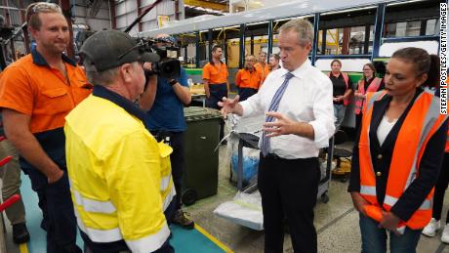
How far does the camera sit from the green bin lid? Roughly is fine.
11 feet.

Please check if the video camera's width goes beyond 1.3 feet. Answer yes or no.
No.

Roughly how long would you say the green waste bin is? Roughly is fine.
3 feet.

